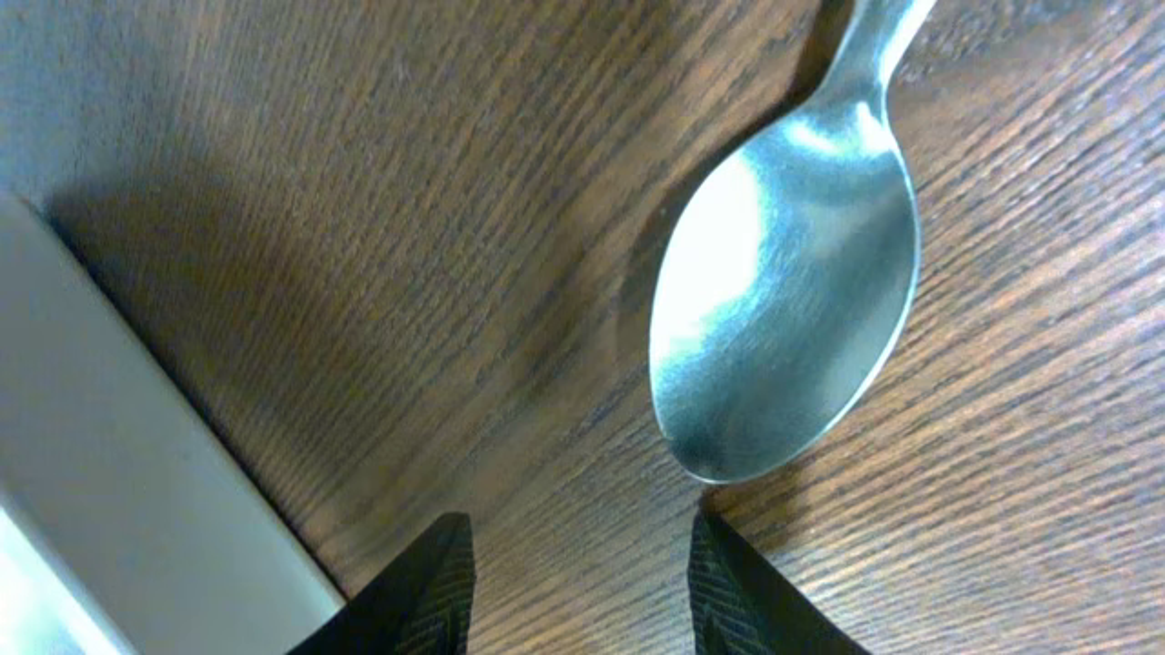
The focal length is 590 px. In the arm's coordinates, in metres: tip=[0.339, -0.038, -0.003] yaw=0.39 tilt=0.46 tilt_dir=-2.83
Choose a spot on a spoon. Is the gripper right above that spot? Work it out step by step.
Spoon: pixel (794, 246)
Where the gripper would land: (602, 504)
Error right in the image ≈ 0.026 m
Error up in the image ≈ 0.050 m
Image right, in the arm's axes = (cos(yaw), sin(yaw)) = (cos(0.39), sin(0.39)) = (0.925, 0.380)
Image up, in the arm's axes = (-sin(yaw), cos(yaw)) = (-0.380, 0.925)
Move = error right * image right + error up * image up = 0.026 * (0.925, 0.380) + 0.050 * (-0.380, 0.925) = (0.005, 0.056) m
Target = tip + move = (0.339, -0.038) + (0.005, 0.056) = (0.344, 0.018) m
Distance to move = sqrt(0.005^2 + 0.056^2) = 0.056 m
Lined up (within 0.02 m)? 0.056 >= 0.02, so no
